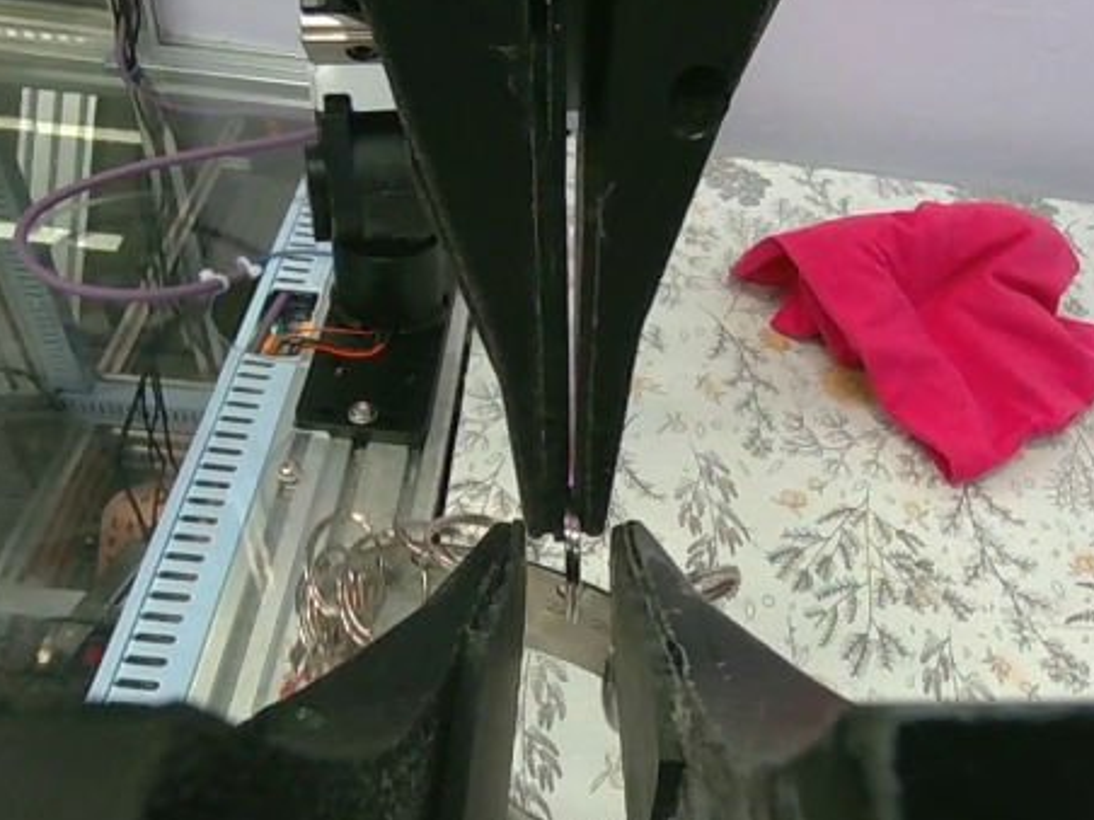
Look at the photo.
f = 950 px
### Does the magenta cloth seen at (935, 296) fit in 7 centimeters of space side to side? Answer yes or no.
no

